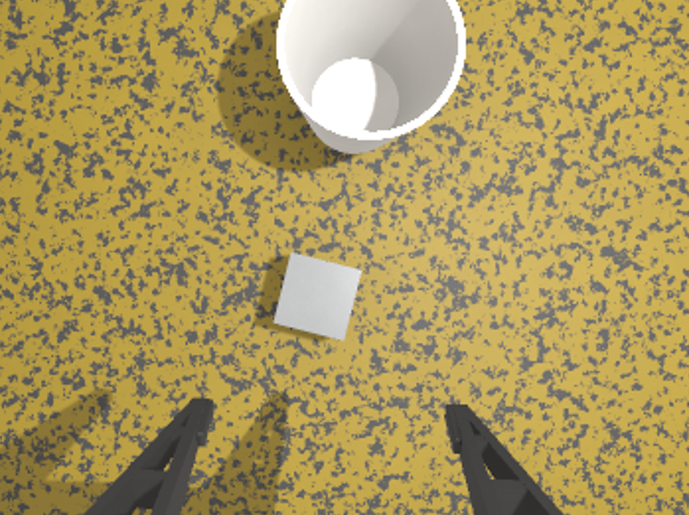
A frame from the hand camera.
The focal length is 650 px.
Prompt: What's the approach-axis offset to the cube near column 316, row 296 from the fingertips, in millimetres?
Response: 130

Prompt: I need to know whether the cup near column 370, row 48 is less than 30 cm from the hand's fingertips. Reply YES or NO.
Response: YES

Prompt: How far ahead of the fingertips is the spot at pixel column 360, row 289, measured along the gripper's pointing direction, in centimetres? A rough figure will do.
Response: 16

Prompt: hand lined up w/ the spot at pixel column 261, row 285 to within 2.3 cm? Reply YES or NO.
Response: NO

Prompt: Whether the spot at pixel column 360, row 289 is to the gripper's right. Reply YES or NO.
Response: YES

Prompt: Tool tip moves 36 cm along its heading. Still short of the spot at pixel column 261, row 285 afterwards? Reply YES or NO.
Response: NO

